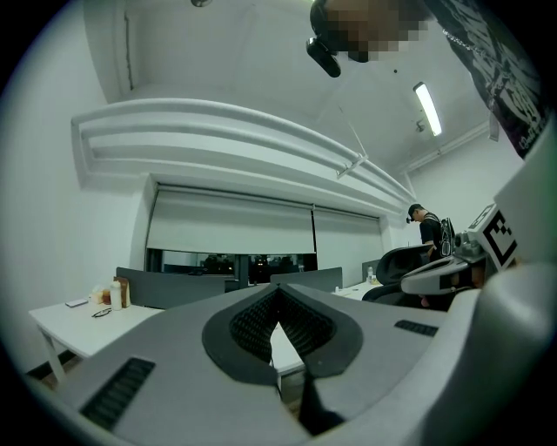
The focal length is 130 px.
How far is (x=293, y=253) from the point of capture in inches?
55.46

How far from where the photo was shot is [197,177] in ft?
3.285

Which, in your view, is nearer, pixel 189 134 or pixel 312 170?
pixel 189 134

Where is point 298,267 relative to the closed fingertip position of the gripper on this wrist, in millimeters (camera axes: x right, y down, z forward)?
(222, 477, 1324)

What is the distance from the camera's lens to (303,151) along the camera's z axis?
3.523 feet

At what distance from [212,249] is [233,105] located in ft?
3.741

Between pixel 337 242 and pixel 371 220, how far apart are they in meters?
1.147

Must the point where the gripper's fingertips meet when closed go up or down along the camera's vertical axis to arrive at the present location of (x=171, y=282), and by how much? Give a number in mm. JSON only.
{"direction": "down", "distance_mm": 348}

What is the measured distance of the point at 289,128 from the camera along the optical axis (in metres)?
0.845

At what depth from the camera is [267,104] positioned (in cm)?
152.9

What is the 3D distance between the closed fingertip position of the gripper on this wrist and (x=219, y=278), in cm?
87.4

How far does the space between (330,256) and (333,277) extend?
1.422 feet

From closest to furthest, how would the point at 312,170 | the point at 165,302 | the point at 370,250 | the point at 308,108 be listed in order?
the point at 165,302
the point at 312,170
the point at 308,108
the point at 370,250

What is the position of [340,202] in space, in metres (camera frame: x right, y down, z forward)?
(0.842, -0.252, 1.651)

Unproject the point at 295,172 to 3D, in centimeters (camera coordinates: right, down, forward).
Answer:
(18.7, -51.6, 134.2)

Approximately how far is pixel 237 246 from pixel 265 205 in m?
0.529

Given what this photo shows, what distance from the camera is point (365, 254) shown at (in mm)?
1905

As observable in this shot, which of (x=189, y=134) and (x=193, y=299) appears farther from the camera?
(x=189, y=134)

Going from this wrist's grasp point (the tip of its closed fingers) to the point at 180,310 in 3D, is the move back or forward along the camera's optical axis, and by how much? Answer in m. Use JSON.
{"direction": "back", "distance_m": 0.056}

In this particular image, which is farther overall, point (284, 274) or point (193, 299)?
point (284, 274)

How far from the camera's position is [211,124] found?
0.790 meters

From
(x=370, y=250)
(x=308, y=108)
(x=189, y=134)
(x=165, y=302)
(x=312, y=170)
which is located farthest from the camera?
(x=370, y=250)

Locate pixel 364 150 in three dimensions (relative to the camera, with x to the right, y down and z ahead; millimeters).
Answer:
(872, -719, 1091)

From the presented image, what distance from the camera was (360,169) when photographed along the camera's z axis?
1650mm

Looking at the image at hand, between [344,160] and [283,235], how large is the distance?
43.61 inches

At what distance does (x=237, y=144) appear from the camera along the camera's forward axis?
1124 millimetres

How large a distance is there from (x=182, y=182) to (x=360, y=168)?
2226 mm
